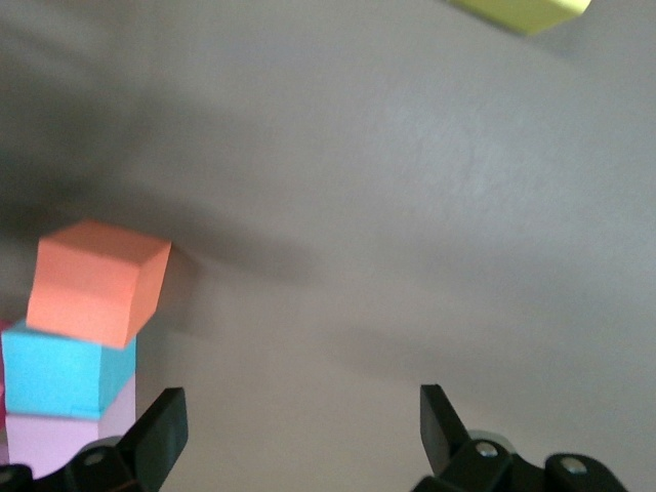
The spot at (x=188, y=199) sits 292 millimeters from the camera.
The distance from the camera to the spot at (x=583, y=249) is 323 millimeters.
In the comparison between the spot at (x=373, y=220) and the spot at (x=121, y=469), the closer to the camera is the spot at (x=121, y=469).
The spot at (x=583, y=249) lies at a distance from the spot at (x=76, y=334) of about 381 millimeters.
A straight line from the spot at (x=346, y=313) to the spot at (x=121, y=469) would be 236 millimeters long.
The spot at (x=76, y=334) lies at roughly 250 millimeters from the camera.
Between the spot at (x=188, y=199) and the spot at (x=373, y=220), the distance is 139 millimeters.
